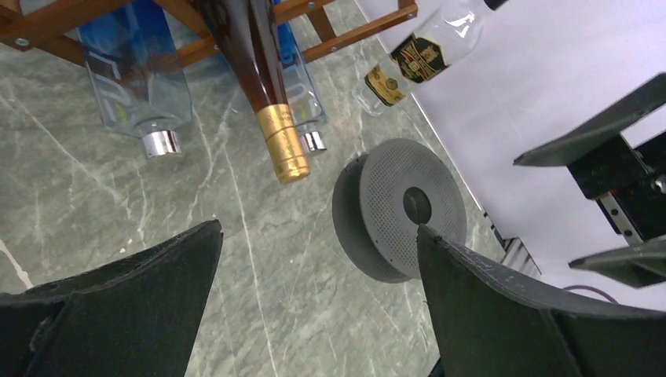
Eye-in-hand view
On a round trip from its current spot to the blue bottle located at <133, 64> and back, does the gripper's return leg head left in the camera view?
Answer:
no
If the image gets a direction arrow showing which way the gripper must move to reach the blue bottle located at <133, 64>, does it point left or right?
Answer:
left
